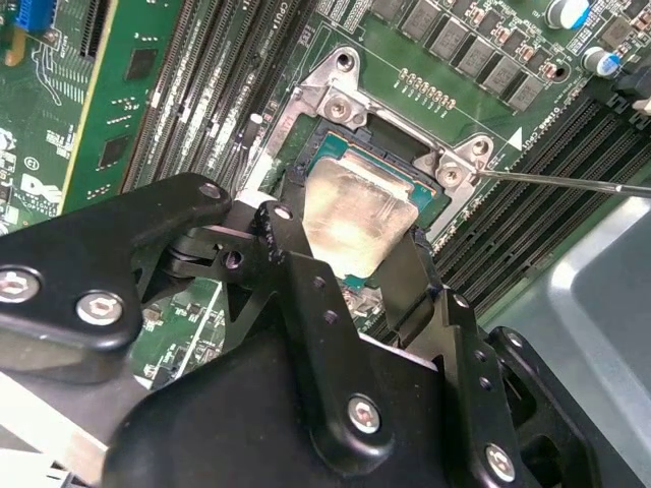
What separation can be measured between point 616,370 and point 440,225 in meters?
0.076

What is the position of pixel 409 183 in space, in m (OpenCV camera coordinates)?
(0.031, -0.021, 0.144)

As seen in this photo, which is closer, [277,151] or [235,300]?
[235,300]

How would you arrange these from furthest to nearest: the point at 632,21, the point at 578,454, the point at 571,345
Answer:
the point at 571,345 → the point at 632,21 → the point at 578,454

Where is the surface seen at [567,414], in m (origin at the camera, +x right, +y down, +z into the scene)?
(0.056, 0.040, 0.092)

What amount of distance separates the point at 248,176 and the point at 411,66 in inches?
2.63

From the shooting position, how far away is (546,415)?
9.4cm

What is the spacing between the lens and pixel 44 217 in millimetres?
161

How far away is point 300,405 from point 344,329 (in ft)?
0.056

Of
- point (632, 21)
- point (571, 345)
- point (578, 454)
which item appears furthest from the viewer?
point (571, 345)

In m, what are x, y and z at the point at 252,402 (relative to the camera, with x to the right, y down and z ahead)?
(-0.011, 0.025, 0.062)

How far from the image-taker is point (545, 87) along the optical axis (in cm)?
13.1

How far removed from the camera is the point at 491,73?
0.408ft

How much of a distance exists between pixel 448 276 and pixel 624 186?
0.275ft

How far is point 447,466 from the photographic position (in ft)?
0.225

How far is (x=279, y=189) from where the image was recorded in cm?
14.1

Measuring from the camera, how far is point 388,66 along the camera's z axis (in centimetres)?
12.7

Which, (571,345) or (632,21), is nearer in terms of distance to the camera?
(632,21)

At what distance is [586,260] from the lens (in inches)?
6.40

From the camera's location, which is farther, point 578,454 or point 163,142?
point 163,142

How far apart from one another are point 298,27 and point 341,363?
101 mm

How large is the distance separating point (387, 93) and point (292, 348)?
3.67 inches

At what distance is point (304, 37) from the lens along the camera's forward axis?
0.123 m
